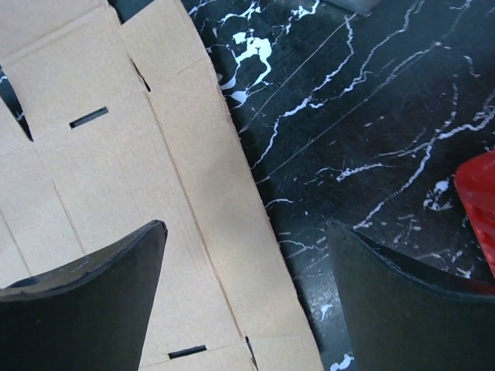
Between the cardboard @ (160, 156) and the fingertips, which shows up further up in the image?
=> the cardboard @ (160, 156)
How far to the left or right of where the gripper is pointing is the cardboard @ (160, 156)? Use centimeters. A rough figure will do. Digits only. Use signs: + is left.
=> +6
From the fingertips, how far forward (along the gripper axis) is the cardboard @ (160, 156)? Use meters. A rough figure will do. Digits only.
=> 0.06
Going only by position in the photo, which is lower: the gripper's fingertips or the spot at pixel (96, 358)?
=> the spot at pixel (96, 358)
